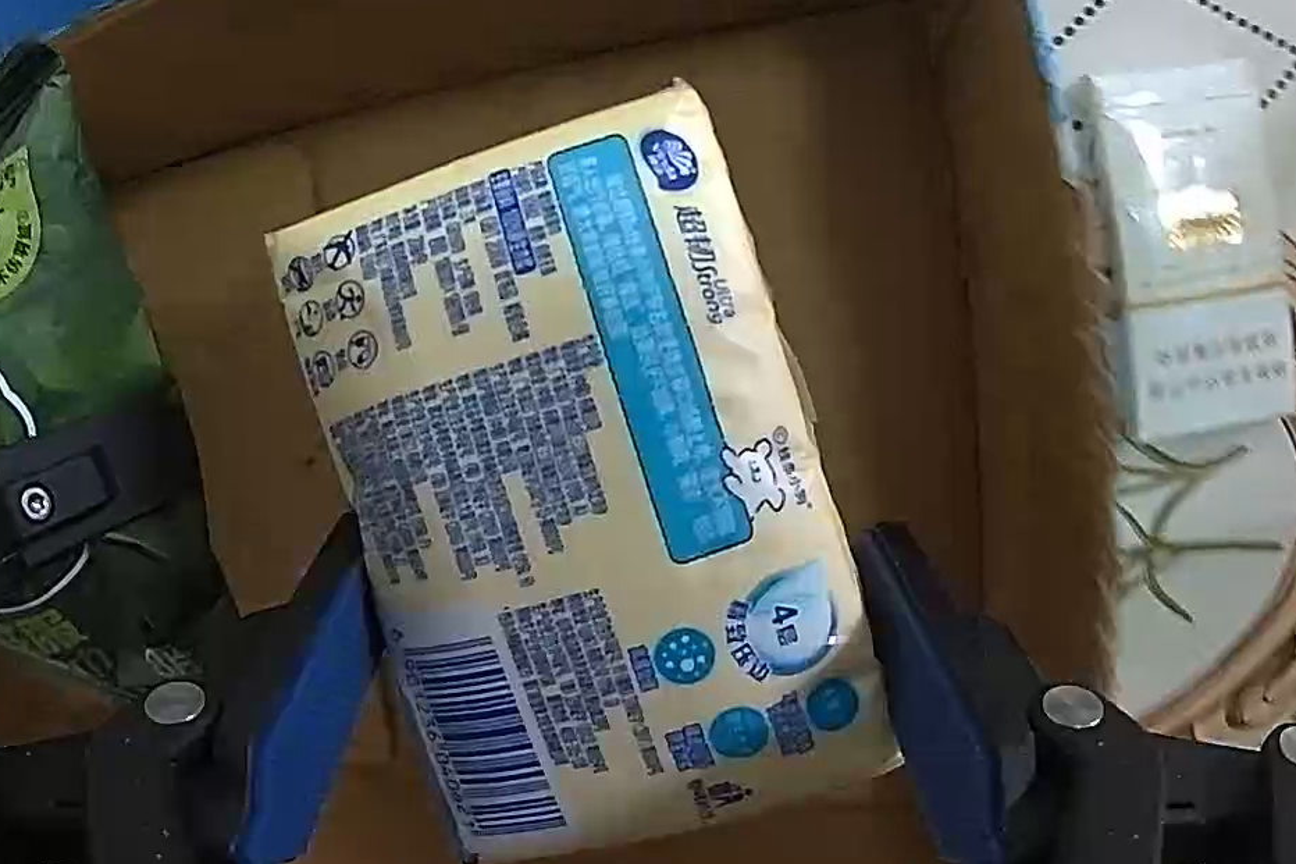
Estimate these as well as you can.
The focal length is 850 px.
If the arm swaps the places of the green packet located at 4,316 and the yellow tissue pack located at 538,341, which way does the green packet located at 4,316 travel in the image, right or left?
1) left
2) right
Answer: 2
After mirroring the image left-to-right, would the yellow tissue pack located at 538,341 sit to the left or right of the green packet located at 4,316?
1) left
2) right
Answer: 1
